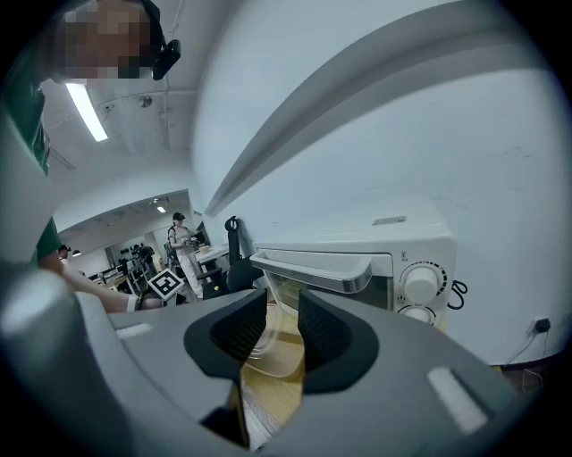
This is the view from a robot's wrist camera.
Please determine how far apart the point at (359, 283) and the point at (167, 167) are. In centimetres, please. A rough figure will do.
about 361 cm

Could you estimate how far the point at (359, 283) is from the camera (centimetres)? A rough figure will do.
about 16 cm

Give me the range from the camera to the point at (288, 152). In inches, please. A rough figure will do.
about 30 in

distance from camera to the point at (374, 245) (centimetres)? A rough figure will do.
about 17 cm

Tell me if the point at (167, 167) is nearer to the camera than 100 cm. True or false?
false

